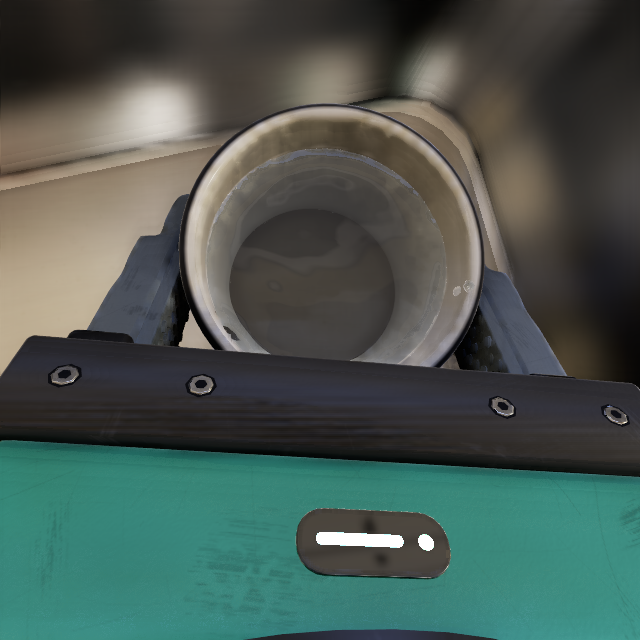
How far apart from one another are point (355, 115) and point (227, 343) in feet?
0.224

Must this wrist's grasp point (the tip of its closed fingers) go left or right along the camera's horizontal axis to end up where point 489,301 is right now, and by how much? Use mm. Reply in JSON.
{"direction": "right", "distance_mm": 45}

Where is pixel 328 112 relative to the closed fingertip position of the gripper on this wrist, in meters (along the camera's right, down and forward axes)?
(0.001, -0.024, -0.043)

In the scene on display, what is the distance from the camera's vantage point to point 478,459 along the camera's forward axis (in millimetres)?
69

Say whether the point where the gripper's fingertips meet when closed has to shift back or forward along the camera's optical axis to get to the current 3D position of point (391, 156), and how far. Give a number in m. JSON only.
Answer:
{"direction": "back", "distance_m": 0.030}

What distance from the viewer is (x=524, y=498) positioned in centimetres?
6.3

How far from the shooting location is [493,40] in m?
0.211

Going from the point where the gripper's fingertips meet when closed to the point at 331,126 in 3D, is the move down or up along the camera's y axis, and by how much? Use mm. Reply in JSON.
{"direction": "up", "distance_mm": 23}

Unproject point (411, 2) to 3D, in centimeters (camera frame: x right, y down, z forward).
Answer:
(3.9, -13.6, 19.5)

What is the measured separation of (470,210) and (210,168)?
0.224 feet

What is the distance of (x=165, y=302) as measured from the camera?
10.7 cm

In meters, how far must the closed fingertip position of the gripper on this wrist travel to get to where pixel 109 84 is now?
0.119

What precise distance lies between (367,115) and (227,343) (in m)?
0.070

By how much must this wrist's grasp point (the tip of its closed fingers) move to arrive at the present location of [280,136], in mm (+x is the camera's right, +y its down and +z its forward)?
(-12, -20, -38)

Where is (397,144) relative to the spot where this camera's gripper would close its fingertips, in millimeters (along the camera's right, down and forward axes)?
(20, -18, -37)

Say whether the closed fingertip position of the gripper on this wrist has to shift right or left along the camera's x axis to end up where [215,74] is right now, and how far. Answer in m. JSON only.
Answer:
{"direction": "left", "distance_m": 0.048}

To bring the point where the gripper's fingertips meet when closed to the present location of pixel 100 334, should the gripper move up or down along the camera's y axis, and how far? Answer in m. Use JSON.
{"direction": "down", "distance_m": 0.033}

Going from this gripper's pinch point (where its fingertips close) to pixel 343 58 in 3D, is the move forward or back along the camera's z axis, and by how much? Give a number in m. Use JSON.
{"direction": "forward", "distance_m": 0.056}

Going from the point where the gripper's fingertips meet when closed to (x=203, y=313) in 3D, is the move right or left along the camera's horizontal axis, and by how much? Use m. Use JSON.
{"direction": "left", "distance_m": 0.030}

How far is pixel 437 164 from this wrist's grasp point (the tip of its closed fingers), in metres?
0.052
